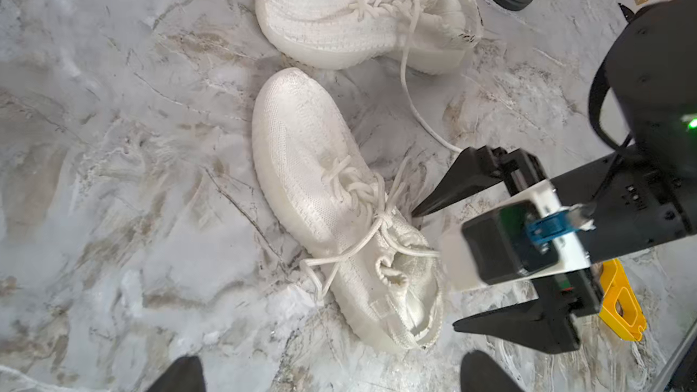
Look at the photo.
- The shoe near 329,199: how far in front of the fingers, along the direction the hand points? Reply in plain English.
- Along the tool axis, the shoe near 329,199 sits beyond the tool tip by 18.6 cm.
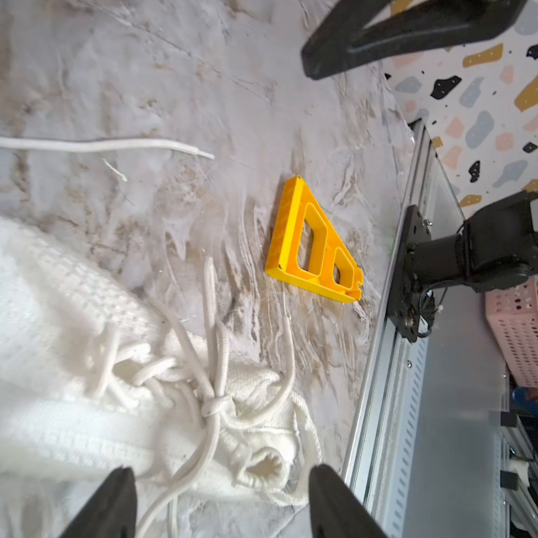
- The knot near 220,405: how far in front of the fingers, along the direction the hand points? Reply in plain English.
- Along the tool axis, the knot near 220,405 sits beyond the tool tip by 4.6 cm.
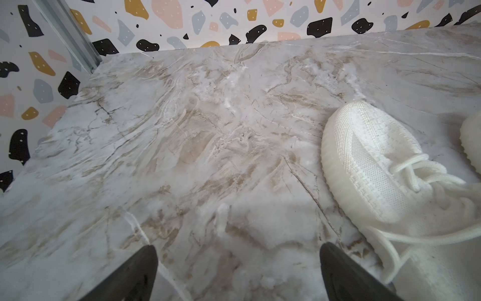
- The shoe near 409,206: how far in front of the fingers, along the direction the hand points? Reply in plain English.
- Along the tool axis, the shoe near 409,206 sits beyond the tool tip by 3.0 cm.
